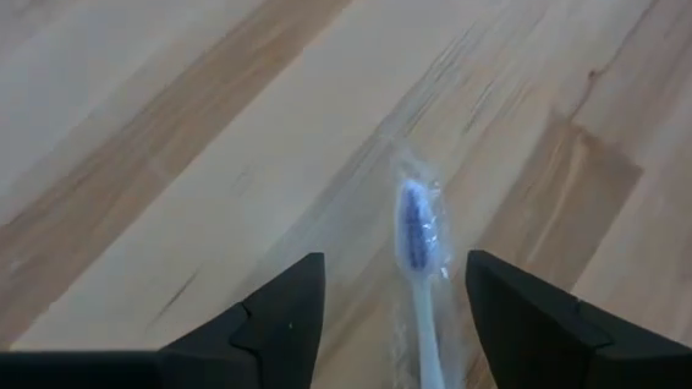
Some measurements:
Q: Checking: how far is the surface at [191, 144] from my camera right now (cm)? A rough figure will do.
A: 15 centimetres.
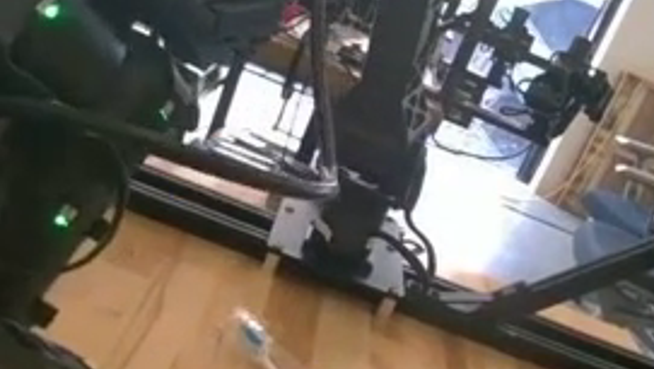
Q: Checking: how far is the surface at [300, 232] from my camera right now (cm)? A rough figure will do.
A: 70 centimetres.
